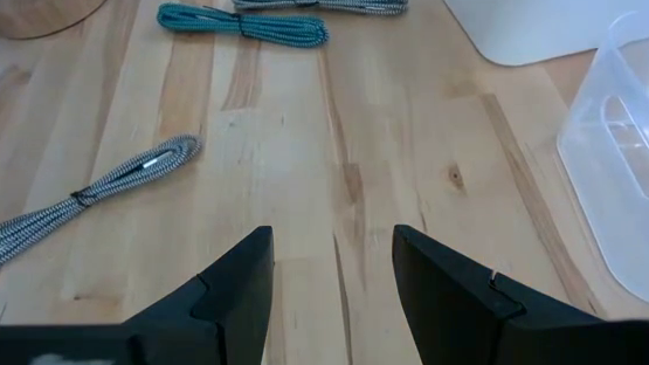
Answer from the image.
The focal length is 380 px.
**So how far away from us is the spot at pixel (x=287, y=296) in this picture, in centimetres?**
22.0 centimetres

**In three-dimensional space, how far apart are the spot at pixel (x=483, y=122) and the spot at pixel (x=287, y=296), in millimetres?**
182 millimetres

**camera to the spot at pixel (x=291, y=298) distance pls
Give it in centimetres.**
21.9 centimetres

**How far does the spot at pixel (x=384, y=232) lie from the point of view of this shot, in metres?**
0.236 metres

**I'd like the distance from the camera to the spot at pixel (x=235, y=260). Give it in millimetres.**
82 millimetres

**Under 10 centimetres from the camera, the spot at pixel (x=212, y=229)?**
No

